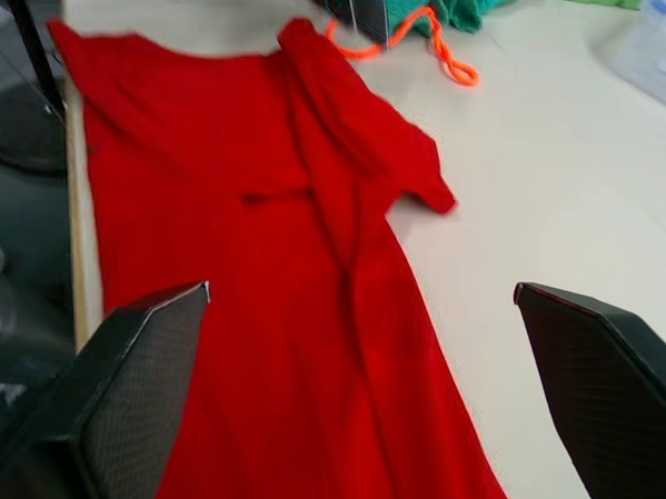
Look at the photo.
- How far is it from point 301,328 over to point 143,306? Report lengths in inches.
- about 5.4 in
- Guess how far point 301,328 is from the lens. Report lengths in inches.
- about 8.2 in
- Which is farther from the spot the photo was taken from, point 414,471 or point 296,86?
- point 296,86
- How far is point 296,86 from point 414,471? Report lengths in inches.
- about 10.0 in
